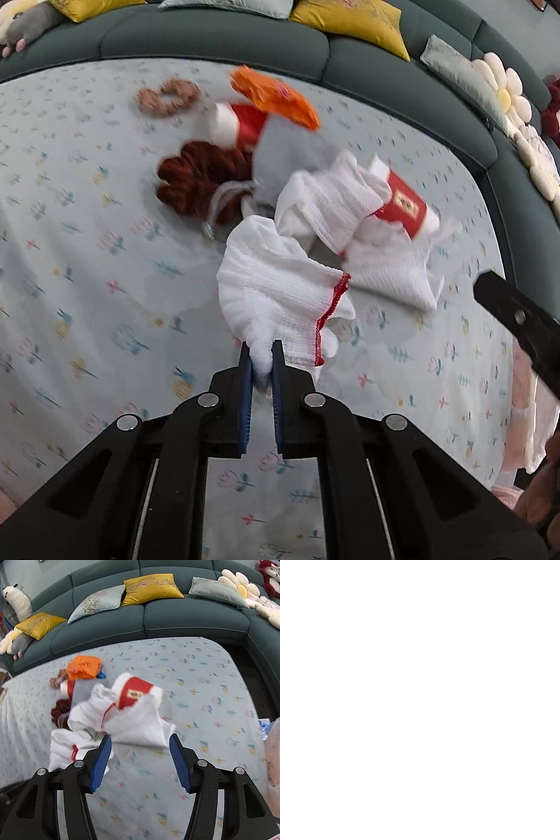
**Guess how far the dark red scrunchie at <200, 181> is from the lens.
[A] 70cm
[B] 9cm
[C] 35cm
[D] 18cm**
D

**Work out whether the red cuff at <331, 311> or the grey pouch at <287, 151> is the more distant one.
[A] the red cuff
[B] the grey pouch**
B

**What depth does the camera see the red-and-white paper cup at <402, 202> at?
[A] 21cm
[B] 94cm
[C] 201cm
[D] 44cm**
A

